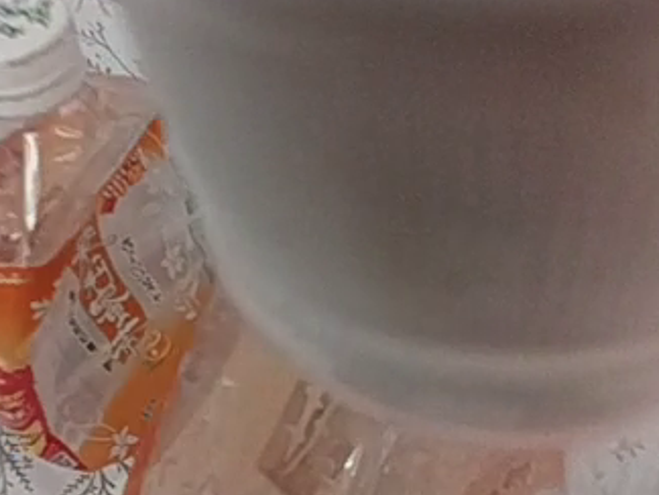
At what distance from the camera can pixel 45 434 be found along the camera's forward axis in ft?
0.723

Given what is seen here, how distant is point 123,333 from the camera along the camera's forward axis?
0.824ft

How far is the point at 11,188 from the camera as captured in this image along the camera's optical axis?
0.171 m

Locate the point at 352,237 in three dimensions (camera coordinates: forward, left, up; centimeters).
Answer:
(25.4, -0.9, 0.4)

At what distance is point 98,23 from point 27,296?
329mm

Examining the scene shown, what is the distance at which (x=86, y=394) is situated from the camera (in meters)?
0.233

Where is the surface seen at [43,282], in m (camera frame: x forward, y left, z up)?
(0.178, 0.078, -0.009)

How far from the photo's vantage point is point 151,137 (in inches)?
8.47

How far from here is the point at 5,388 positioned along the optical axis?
18.9 centimetres

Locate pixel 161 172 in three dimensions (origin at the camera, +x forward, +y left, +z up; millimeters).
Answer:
(232, 57, 26)

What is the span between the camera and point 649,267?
0.269 meters

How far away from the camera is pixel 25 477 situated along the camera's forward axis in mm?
273

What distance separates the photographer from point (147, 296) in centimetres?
25.8

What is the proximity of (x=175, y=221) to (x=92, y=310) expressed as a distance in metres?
0.046
